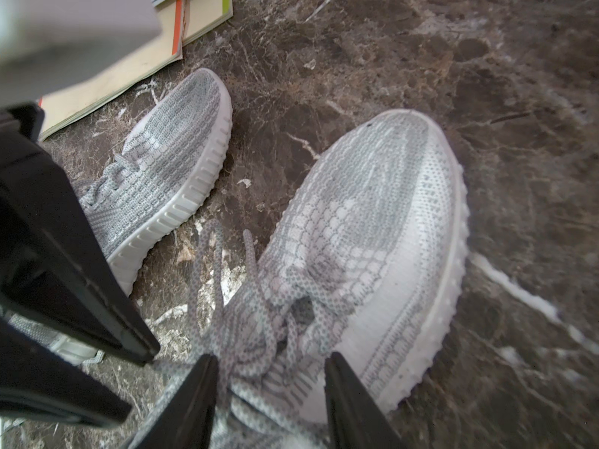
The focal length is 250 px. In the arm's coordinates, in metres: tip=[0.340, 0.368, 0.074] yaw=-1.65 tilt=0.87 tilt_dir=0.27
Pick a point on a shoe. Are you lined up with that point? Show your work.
Shoe: pixel (351, 286)
Going straight down, the gripper lands at: (274, 366)
Gap right in the picture: about 0.031 m
Gap up in the picture: about 0.031 m
Picture right, in the arm's axes = (cos(yaw), sin(yaw)) = (cos(-1.65), sin(-1.65)) = (-0.079, -0.997)
Picture up, in the arm's axes = (-sin(yaw), cos(yaw)) = (0.997, -0.079)
Move = gap right * picture right + gap up * picture up = 0.031 * (-0.079, -0.997) + 0.031 * (0.997, -0.079) = (0.028, -0.033) m
New position = tip + move = (0.340, 0.368) + (0.028, -0.033) = (0.368, 0.335) m
Distance to move = sqrt(0.028^2 + (-0.033)^2) = 0.043 m
Lined up (within 0.02 m)? 0.043 >= 0.02, so no
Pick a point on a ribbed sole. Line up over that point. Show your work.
Ribbed sole: pixel (436, 326)
Going straight down, the gripper lands at: (274, 366)
Gap right in the picture: about 0.062 m
Gap up in the picture: about 0.015 m
Picture right, in the arm's axes = (cos(yaw), sin(yaw)) = (cos(-1.65), sin(-1.65)) = (-0.079, -0.997)
Picture up, in the arm's axes = (-sin(yaw), cos(yaw)) = (0.997, -0.079)
Move = gap right * picture right + gap up * picture up = 0.062 * (-0.079, -0.997) + 0.015 * (0.997, -0.079) = (0.010, -0.063) m
New position = tip + move = (0.340, 0.368) + (0.010, -0.063) = (0.350, 0.305) m
Distance to move = sqrt(0.010^2 + (-0.063)^2) = 0.064 m
Lined up to begin with (within 0.02 m)? 0.064 >= 0.02, so no
